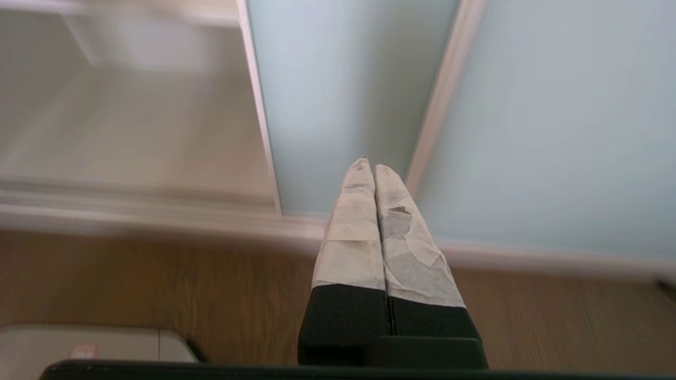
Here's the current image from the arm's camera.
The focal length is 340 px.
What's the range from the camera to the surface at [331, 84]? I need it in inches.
About 20.9 inches.
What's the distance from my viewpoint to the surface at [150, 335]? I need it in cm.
About 49.5 centimeters.
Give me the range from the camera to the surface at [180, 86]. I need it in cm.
About 115.5 centimeters.
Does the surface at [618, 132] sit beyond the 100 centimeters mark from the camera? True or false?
False.
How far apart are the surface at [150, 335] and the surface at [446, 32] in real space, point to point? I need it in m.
About 0.598 meters.
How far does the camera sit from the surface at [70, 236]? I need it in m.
About 0.884 meters.
